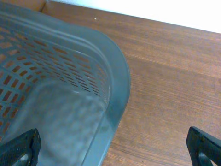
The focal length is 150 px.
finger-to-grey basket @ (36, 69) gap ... 35.0 centimetres
